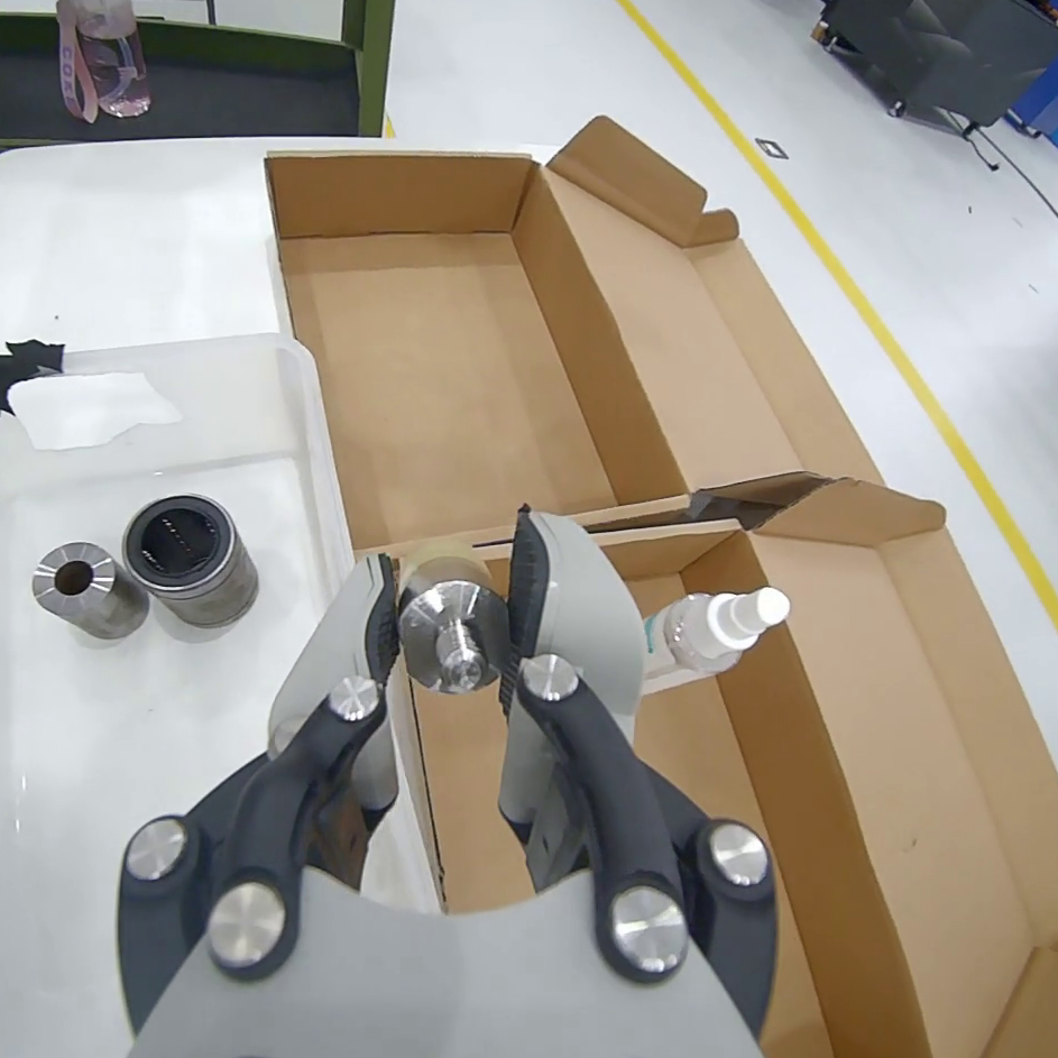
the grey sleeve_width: 36 mm.
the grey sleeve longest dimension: 59 mm.
